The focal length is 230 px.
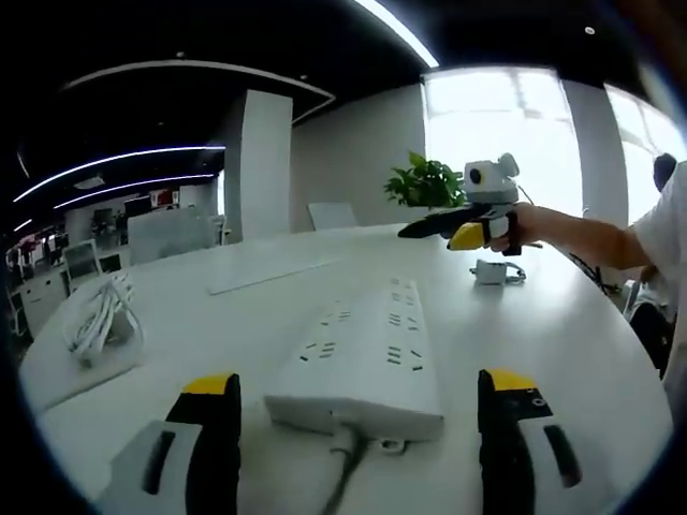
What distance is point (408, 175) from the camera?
2.821 feet

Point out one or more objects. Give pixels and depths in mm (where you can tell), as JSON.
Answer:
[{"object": "white desk", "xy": [558, 354]}, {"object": "white power strip", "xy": [364, 358], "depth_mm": 114}, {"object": "small white charger", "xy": [492, 273], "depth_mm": 316}, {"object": "potted plant", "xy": [429, 182], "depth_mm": 818}, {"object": "long flat white panel", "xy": [268, 277], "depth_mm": 370}]

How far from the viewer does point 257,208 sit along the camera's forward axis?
2.508 metres

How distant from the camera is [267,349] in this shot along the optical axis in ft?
0.563

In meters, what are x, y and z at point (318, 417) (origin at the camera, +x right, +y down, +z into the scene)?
(-0.017, 0.071, 0.093)

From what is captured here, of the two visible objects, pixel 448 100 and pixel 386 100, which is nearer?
pixel 448 100

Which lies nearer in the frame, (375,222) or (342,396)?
(342,396)

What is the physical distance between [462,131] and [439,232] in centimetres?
238.0

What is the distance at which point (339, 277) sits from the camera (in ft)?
1.221

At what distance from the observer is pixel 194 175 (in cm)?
455.5

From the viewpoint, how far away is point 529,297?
10.10 inches

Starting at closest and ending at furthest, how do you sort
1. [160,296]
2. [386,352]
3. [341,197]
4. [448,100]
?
[386,352] → [160,296] → [448,100] → [341,197]

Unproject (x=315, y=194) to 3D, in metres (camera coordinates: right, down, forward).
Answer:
(-0.599, -1.180, 3.365)

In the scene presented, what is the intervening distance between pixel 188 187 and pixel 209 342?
21.820ft

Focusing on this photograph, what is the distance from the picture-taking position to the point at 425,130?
2.105 metres

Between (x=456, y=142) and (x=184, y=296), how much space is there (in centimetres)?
261.5

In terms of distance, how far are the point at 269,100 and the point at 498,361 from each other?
10.614 feet

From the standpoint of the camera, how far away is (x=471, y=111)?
174.2 centimetres
